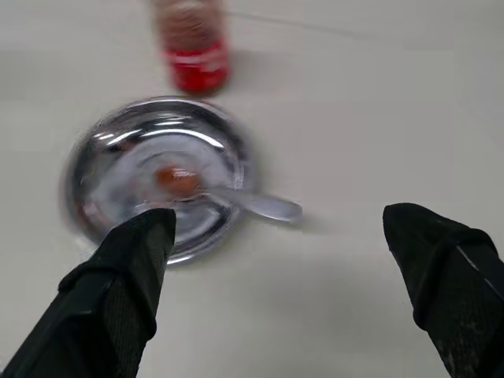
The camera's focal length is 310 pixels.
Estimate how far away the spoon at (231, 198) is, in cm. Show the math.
Physical size ≈ 12.1 cm
Opposite edges: (155, 176), (301, 218)
Apparent size = √((301 − 155)² + (218 − 176)²) = 152 px
Distance from the camera = focal length × physical size ÷ apparent size = 310 × 12.1 ÷ 152 = 24.7 cm
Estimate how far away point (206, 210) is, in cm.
23.1
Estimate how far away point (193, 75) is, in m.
0.267
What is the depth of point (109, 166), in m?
0.251
